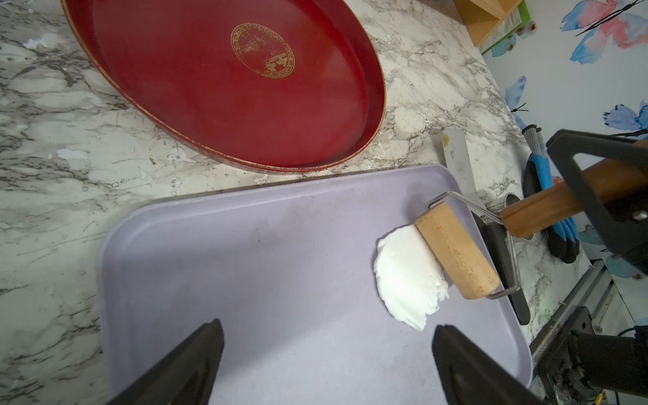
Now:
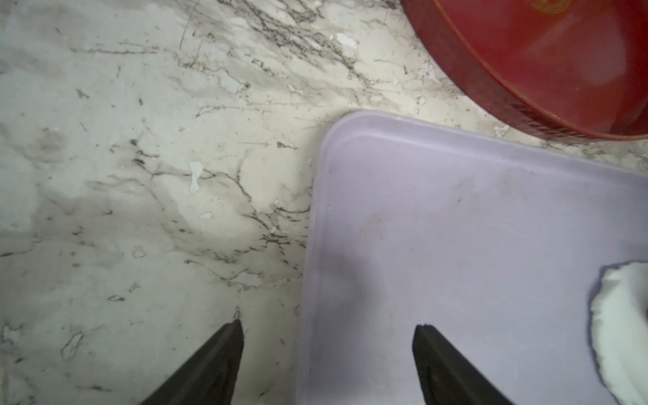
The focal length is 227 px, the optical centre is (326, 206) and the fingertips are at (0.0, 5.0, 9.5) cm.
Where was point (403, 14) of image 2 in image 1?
[138, 111]
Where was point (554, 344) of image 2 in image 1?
[353, 311]
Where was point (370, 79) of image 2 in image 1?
[112, 182]
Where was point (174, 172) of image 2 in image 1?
out of view
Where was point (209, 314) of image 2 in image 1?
out of view
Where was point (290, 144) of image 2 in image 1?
[17, 284]
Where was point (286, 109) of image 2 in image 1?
[2, 250]
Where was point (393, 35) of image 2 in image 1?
[131, 133]
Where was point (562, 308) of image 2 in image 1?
[353, 282]
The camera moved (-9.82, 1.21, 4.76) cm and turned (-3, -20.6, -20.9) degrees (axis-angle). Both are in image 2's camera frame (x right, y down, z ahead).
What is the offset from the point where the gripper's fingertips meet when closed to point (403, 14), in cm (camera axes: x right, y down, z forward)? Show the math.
Match in image 1: (138, 111)
Lens distortion: small
With the camera's turn undone = (138, 111) rotated by (3, 20.6, 20.9) degrees = (282, 75)
Disparity in x = 282 - 403 = -121 px
Pixels from centre = 282 - 326 = -44 px
Depth = (focal length * move right - pixels from centre * move ahead) / disparity = (227 * (-9.82) - (-44) * 4.76) / (-121) = (-2229.14 - (-209.44)) / (-121) = -2019.7 / (-121) = 16.7 cm
Right of the camera ≈ 5.7 cm
Down from the camera ≈ -13.2 cm
Offset = (right, down, depth) - fingertips = (5.7, -13.2, 16.7) - (0.0, 5.0, 9.5) = (5.7, -18.2, 7.2) cm
Between the fingers? no
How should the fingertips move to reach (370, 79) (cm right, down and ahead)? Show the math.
Match in image 1: (112, 182)
Lens distortion: small
With the camera's turn undone = (112, 182) rotated by (3, 20.6, 20.9) degrees = (247, 129)
Disparity in x = 247 - 370 = -123 px
Pixels from centre = 247 - 326 = -79 px
Depth = (focal length * move right - pixels from centre * move ahead) / disparity = (227 * (-9.82) - (-79) * 4.76) / (-123) = (-2229.14 - (-376.04)) / (-123) = -1853.1 / (-123) = 15.1 cm
Right of the camera ≈ 2.9 cm
Down from the camera ≈ -8.0 cm
Offset = (right, down, depth) - fingertips = (2.9, -8.0, 15.1) - (0.0, 5.0, 9.5) = (2.9, -13.0, 5.6) cm
Between the fingers? no
